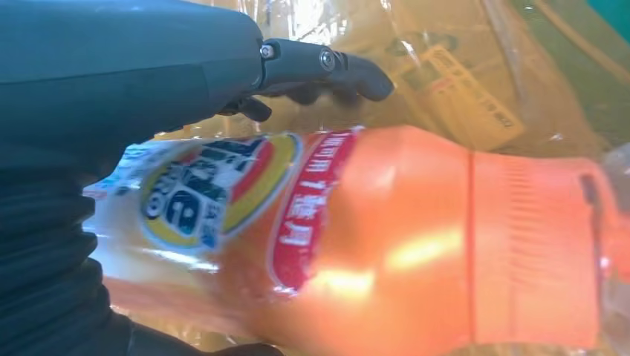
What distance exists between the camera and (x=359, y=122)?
185mm

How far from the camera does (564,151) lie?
13.3 cm

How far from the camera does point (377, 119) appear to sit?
0.592ft

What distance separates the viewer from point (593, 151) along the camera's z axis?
130mm
